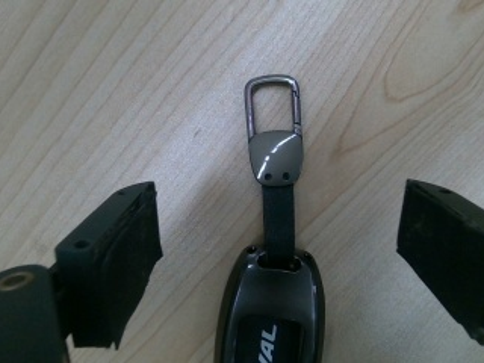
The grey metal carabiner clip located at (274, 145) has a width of 2.0 cm.
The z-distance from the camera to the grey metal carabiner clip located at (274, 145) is 12.6 cm.
